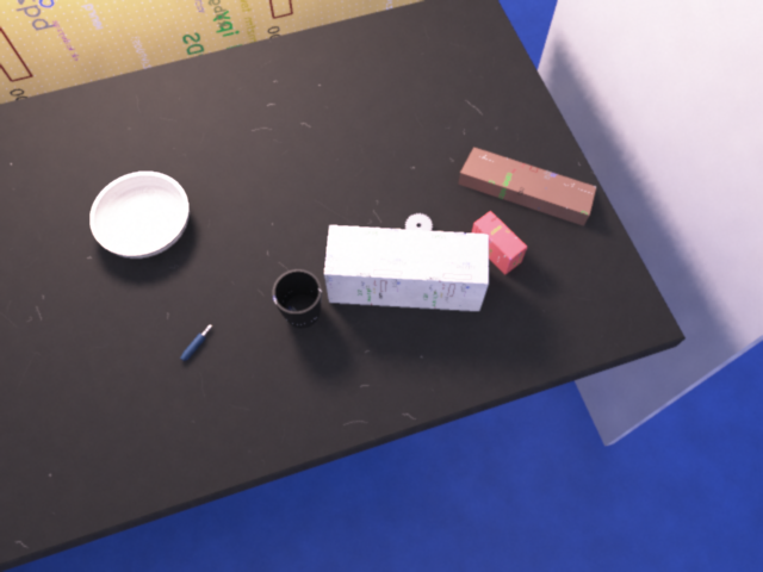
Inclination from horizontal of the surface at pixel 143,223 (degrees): 0 degrees
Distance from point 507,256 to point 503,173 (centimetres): 12.5 cm
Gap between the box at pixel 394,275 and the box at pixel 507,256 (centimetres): 1.4 cm
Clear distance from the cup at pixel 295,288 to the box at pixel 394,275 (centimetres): 0.6 cm
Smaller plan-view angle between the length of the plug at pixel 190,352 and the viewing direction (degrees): 34 degrees
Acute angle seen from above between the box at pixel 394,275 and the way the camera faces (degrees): 86 degrees
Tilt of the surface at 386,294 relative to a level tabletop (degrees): 90 degrees
